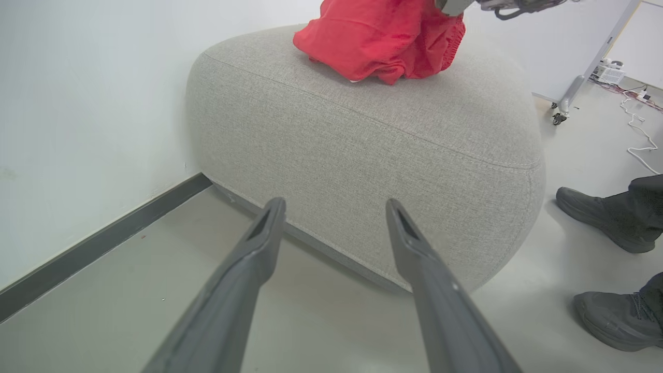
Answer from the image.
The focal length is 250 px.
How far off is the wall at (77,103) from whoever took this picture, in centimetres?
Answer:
33.3 centimetres.
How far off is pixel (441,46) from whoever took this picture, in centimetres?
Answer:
30.8 centimetres.
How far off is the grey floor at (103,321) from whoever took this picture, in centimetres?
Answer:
37.5 centimetres.
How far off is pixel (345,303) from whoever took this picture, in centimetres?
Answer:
46.6 centimetres.
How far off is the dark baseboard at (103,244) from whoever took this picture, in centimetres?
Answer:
44.3 centimetres.
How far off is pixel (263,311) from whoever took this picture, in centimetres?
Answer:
43.2 centimetres.
